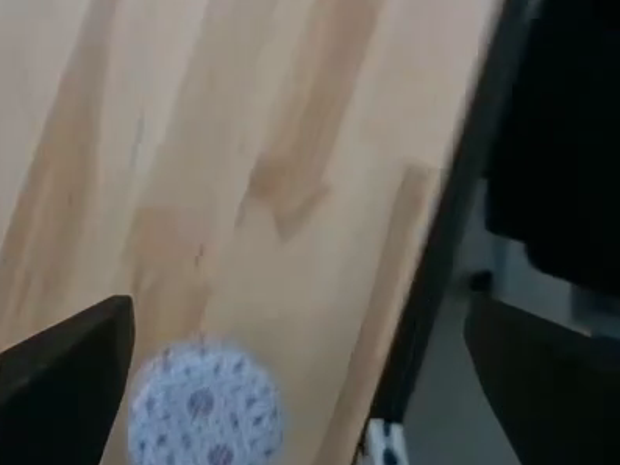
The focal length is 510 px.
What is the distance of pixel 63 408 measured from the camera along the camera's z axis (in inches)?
2.85

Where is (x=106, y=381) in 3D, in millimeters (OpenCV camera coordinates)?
(-37, 27, 89)

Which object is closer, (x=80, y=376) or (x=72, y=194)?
(x=80, y=376)

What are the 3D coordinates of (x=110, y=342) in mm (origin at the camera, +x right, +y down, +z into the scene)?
(-36, 20, 89)

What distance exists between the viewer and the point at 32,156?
19.8 centimetres

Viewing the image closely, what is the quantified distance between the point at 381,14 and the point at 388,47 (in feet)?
0.055

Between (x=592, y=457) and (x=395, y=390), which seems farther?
(x=395, y=390)

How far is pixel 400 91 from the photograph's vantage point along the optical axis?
27.4cm

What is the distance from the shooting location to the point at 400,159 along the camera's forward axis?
0.276 meters

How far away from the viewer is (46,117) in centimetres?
20.0

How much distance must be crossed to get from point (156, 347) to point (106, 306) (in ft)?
0.454

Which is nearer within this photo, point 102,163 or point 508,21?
point 102,163

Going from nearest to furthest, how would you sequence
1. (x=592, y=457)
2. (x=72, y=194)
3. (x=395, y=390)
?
1. (x=592, y=457)
2. (x=72, y=194)
3. (x=395, y=390)

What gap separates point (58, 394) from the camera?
2.80 inches

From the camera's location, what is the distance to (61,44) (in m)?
0.200

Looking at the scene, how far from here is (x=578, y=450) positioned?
0.080 m

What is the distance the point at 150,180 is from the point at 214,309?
0.221 ft

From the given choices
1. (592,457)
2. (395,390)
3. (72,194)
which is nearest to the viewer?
(592,457)

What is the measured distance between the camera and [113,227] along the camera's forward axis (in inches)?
8.43

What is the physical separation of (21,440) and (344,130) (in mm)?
221

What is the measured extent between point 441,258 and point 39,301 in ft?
0.666

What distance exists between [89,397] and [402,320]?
216mm

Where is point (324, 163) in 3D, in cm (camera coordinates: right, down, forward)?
(0.6, -3.5, 25.7)
